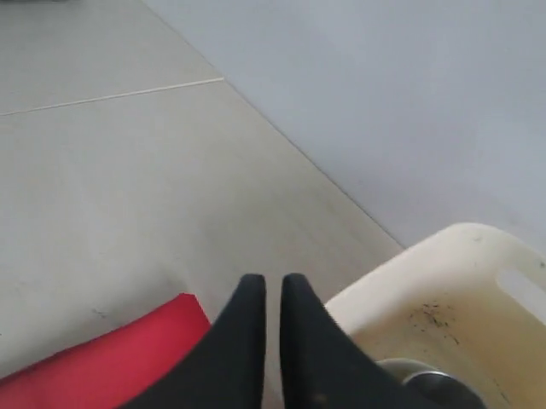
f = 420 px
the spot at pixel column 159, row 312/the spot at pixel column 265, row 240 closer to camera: the spot at pixel column 159, row 312
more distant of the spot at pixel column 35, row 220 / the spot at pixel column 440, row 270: the spot at pixel column 35, row 220
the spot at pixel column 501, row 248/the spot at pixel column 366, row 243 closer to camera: the spot at pixel column 501, row 248
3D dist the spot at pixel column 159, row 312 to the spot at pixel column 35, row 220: 19.1 cm
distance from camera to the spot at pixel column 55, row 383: 34.0 cm
